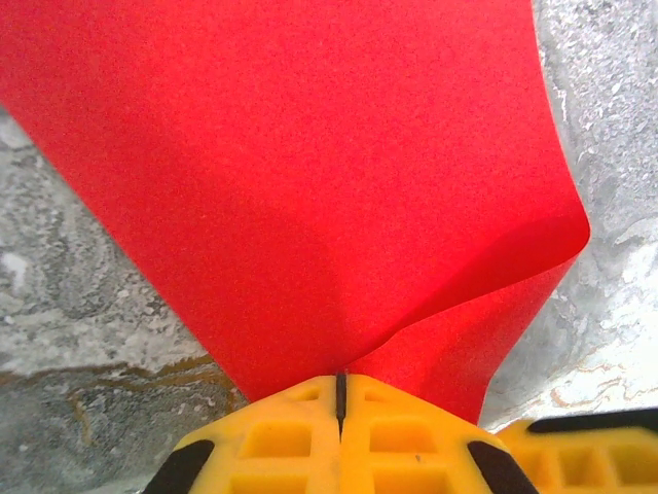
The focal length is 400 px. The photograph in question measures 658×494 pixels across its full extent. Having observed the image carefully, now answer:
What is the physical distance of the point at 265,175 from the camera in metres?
0.069

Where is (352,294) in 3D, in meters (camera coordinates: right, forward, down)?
(0.004, 0.087, 0.010)

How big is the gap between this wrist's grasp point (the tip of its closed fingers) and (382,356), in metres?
0.014

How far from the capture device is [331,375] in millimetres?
91

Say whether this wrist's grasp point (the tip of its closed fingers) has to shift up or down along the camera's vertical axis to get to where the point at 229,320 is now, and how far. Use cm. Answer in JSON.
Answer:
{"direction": "up", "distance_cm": 2.2}

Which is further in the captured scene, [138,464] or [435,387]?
[435,387]

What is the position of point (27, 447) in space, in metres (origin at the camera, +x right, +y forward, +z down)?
(-0.049, 0.063, 0.032)

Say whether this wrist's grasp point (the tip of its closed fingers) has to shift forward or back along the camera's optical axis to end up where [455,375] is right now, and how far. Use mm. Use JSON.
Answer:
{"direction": "forward", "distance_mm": 21}

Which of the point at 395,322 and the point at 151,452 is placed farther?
the point at 395,322

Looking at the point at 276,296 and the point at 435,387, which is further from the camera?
the point at 435,387

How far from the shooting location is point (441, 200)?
0.300 feet

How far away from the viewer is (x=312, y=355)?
0.087m

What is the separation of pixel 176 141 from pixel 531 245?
97 millimetres

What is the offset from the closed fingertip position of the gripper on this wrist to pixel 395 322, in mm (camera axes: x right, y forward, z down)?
(13, 3, -17)

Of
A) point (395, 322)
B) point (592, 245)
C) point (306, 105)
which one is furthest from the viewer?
point (592, 245)

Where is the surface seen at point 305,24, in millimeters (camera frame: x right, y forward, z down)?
(-5, 64, -36)

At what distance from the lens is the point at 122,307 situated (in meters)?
0.064

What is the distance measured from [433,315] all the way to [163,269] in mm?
65

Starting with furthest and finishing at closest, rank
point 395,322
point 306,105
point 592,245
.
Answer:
point 592,245, point 395,322, point 306,105

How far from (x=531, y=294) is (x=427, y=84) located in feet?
0.244

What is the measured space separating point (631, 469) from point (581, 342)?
0.228ft

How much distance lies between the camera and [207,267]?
69 mm

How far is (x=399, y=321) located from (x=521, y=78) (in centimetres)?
6.3

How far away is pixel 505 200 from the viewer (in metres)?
0.102

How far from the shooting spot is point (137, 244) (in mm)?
62

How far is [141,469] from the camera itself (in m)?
0.075

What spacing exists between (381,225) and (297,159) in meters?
0.024
